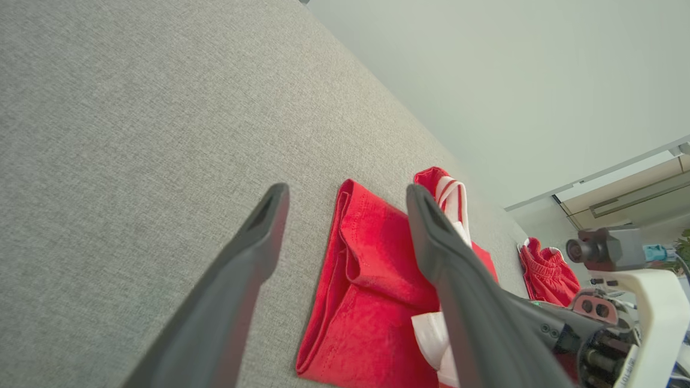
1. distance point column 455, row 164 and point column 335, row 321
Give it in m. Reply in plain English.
Taking depth into account, point column 455, row 164 and point column 335, row 321 are 0.388 metres apart.
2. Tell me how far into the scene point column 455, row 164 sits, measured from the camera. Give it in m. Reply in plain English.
Point column 455, row 164 sits 0.503 metres from the camera.
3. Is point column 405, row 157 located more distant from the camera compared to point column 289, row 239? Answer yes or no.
yes
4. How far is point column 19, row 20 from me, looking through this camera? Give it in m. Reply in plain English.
Measured from the camera, point column 19, row 20 is 0.140 metres away.
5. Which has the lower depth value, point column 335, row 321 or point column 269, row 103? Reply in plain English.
Point column 335, row 321 and point column 269, row 103 differ in depth, and the closer of them is point column 335, row 321.
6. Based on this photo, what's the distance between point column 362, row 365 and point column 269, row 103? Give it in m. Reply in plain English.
Taking depth into account, point column 362, row 365 and point column 269, row 103 are 0.208 metres apart.
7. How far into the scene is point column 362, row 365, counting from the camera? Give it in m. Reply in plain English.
The depth of point column 362, row 365 is 0.205 metres.
